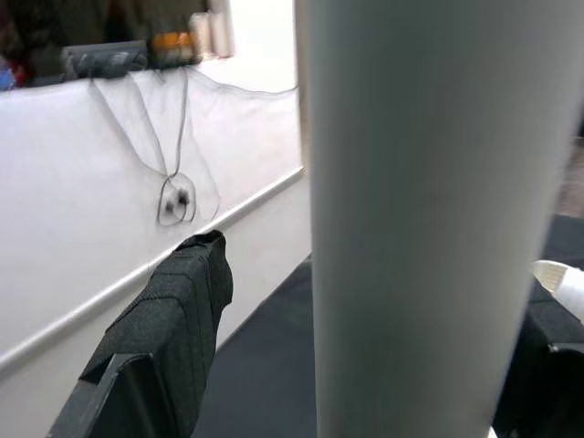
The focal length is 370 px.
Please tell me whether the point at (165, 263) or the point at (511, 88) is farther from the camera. point at (165, 263)
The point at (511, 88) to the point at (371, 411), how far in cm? 6.0
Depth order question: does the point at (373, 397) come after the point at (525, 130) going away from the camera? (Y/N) Y
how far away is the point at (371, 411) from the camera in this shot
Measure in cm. 7.0
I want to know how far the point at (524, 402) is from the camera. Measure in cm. 6.5
